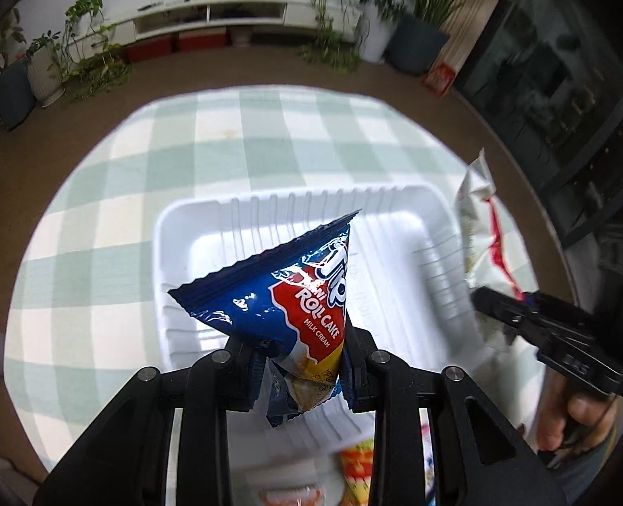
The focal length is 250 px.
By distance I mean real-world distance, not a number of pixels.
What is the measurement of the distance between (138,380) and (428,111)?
6.247ft

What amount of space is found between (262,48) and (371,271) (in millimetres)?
1847

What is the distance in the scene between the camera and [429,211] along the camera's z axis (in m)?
0.247

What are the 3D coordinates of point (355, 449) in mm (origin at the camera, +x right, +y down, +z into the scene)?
(33, 140, 134)

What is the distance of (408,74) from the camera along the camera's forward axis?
163.8 cm

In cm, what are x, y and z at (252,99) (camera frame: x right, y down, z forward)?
(-7.5, -19.7, 27.1)

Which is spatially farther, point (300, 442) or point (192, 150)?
point (192, 150)

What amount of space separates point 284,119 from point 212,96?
0.334ft

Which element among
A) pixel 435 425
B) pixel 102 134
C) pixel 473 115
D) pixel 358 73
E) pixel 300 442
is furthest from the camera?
pixel 473 115

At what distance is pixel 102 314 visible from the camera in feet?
0.490

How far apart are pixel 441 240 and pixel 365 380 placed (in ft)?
0.693

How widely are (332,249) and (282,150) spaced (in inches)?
8.21

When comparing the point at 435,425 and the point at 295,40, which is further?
the point at 295,40

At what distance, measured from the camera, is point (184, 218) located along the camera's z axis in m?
0.178

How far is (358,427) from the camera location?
0.487 ft

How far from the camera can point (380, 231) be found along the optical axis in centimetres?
24.2

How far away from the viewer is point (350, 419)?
0.510 feet

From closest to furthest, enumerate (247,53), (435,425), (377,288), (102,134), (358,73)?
(435,425) < (377,288) < (102,134) < (247,53) < (358,73)

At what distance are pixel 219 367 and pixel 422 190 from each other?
0.810ft

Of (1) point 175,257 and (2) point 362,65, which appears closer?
(1) point 175,257

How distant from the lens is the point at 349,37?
1.370 meters

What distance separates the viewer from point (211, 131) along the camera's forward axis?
239 millimetres

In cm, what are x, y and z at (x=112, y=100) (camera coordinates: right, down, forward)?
(-111.9, -86.2, 85.7)
